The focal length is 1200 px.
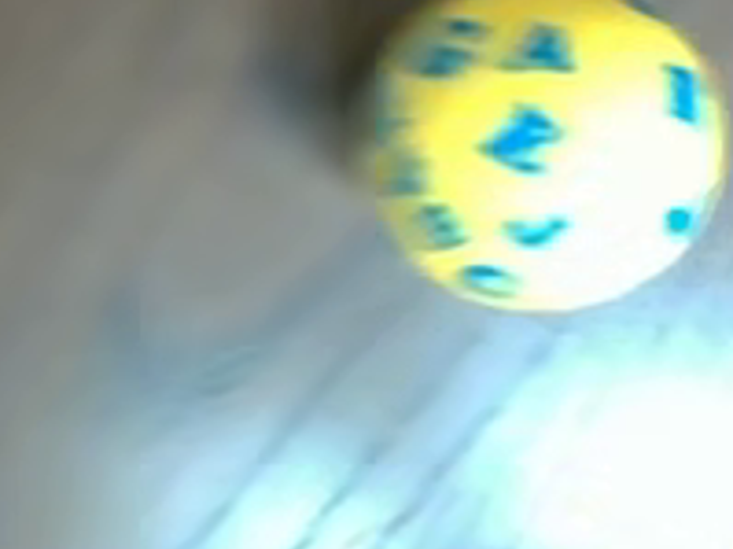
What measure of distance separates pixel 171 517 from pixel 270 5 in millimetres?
124

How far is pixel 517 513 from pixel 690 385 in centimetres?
5.0

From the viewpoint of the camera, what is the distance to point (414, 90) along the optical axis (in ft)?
0.739

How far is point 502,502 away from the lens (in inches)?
11.88

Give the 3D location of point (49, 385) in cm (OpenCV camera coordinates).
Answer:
(-7.5, 2.6, 27.6)

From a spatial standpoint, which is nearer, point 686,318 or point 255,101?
point 255,101

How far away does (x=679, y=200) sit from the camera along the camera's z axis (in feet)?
0.739

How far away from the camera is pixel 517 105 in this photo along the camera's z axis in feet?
0.709

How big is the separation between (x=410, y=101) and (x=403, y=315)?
0.238 feet

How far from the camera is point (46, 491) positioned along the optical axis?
28.3 cm

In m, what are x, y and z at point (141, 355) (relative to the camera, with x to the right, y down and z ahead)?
(-0.053, 0.019, 0.278)

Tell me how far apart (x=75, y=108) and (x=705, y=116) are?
12.8 centimetres

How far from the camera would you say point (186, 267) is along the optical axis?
274mm

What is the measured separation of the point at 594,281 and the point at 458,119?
0.127 feet

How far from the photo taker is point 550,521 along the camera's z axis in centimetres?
30.5

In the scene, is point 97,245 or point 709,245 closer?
point 97,245

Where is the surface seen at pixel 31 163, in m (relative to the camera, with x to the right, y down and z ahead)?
(-0.076, -0.025, 0.261)

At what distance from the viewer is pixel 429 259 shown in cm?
23.5

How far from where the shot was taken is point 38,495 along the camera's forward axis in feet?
0.927

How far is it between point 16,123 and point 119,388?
2.64 inches

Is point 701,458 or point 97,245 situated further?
point 701,458
